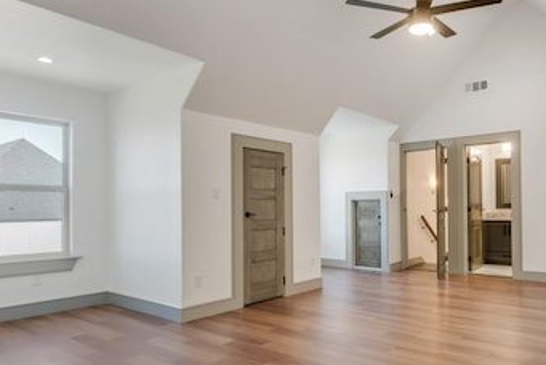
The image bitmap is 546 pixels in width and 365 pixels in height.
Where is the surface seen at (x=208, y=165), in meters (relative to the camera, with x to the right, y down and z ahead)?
(-0.68, -0.18, 5.14)

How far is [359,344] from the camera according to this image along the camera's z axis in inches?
141

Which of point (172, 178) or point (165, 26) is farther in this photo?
point (172, 178)

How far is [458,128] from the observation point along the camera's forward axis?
676cm

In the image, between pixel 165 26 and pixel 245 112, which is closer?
pixel 165 26

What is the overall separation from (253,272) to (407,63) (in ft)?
12.0

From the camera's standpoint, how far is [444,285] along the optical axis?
19.3ft

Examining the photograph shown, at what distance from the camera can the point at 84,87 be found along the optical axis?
19.8 feet

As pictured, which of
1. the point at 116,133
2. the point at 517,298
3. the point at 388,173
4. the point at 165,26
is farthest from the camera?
the point at 388,173

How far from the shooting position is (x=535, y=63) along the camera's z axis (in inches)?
229

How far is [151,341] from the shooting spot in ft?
13.7

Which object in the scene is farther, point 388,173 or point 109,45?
point 388,173

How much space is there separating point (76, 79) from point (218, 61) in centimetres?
210

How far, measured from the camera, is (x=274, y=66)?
481 centimetres

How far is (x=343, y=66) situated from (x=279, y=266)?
2.80 meters

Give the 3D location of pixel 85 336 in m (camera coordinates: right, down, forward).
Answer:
(-1.76, 1.53, 4.52)

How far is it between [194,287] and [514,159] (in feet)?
16.5

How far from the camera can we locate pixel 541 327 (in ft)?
11.8

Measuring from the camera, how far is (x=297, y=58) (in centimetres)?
486

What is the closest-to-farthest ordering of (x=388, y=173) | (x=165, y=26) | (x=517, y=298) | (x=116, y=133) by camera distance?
(x=165, y=26), (x=517, y=298), (x=116, y=133), (x=388, y=173)

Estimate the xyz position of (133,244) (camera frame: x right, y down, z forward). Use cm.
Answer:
(-163, 78, 561)

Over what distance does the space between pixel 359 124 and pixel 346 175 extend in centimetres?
109

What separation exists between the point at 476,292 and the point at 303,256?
8.26ft
